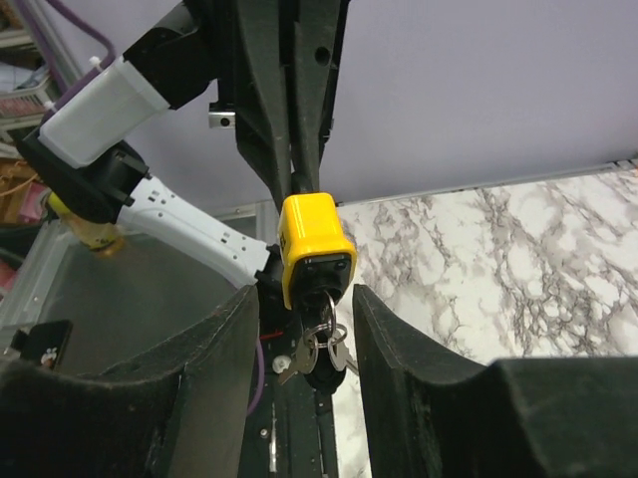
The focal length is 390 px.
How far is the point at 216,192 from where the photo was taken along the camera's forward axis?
823 millimetres

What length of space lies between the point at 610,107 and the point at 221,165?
0.771 m

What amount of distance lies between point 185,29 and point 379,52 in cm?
41.9

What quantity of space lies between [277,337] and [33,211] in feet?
5.336

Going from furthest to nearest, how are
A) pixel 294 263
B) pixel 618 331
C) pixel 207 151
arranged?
1. pixel 207 151
2. pixel 618 331
3. pixel 294 263

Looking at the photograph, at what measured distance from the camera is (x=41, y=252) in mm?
832

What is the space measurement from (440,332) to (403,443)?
59.0 centimetres

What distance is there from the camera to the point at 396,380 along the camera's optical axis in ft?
0.196

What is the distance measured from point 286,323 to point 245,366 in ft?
1.750

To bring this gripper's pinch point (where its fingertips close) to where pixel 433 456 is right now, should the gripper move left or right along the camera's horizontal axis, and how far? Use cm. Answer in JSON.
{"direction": "right", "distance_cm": 2.1}

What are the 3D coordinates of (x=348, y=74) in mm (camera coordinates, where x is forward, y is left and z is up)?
(653, -45, 280)

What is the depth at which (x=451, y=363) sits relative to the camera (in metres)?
0.073

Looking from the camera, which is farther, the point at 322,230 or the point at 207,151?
the point at 207,151

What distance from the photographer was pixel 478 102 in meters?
0.718

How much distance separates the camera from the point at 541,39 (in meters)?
0.642

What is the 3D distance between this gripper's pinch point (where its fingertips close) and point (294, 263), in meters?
0.012

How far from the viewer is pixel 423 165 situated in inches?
32.24

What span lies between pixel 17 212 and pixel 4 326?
1.283 metres

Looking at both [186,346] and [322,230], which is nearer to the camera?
[186,346]

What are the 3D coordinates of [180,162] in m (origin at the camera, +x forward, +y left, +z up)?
(0.757, 0.273, 0.152)

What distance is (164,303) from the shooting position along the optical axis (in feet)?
2.322

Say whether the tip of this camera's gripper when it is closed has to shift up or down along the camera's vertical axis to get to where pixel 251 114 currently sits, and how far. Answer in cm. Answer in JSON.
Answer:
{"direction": "up", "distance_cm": 9.1}

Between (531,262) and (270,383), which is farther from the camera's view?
(531,262)

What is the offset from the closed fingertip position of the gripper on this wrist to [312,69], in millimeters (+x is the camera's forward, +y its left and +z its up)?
(48, -1, 107)

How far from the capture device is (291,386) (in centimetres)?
58.4

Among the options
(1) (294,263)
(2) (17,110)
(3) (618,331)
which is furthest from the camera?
(2) (17,110)

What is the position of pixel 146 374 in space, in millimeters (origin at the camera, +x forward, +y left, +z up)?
(67, 30, -23)
